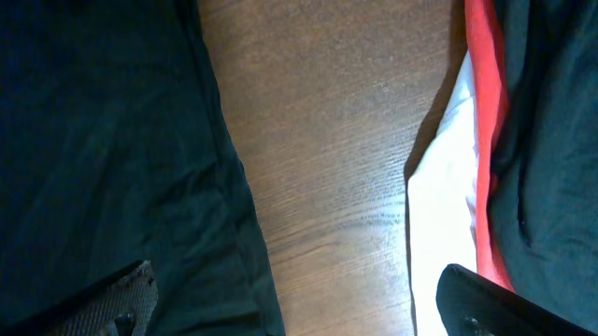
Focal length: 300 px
Query: Which way, and how far, should the hand shift sideways to be centered on the navy garment at pixel [125, 191]? I need it in mm. Count right as positive.
Result: -119
Query: To line the hand up with the red garment at pixel [484, 34], how far left or right, and how far up or down? I need it in mm. Count right and up as positive.
Result: 108, 69
Query: Please estimate the fingertips' distance from the white garment at pixel [441, 187]. I need it in mm.
Result: 158
Query: Would the gripper still be short of the navy garment at pixel [125, 191] after advancing 200 mm in the direction it points?
Result: no
Query: Given the gripper's current pointing direction, how far ahead of the fingertips is the red garment at pixel [484, 34]? I need it in mm.
Result: 118
